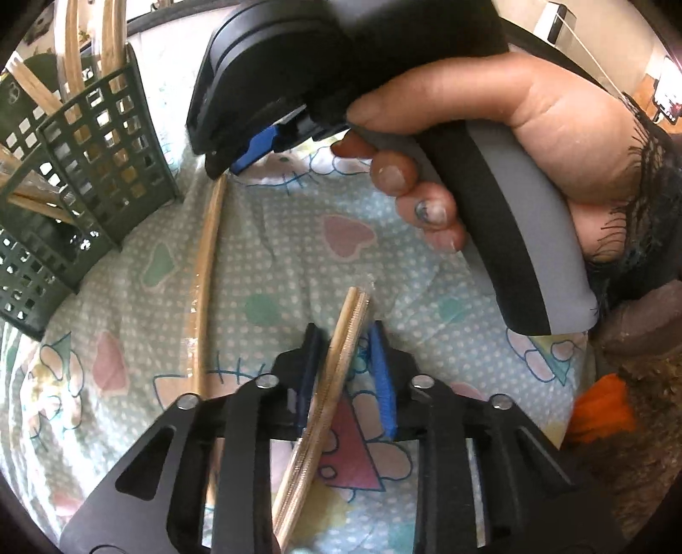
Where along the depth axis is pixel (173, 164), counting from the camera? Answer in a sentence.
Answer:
In camera coordinates, pixel (173, 164) has a depth of 0.156 meters.
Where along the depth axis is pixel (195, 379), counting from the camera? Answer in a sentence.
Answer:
In camera coordinates, pixel (195, 379) has a depth of 0.091 meters.
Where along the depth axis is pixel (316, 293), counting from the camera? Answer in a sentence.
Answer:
In camera coordinates, pixel (316, 293) has a depth of 0.120 meters.
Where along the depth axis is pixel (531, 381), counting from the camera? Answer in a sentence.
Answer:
In camera coordinates, pixel (531, 381) has a depth of 0.104 meters.
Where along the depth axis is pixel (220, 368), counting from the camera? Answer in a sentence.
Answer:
In camera coordinates, pixel (220, 368) has a depth of 0.098 meters.
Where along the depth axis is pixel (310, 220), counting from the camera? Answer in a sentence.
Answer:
In camera coordinates, pixel (310, 220) has a depth of 0.139 meters.
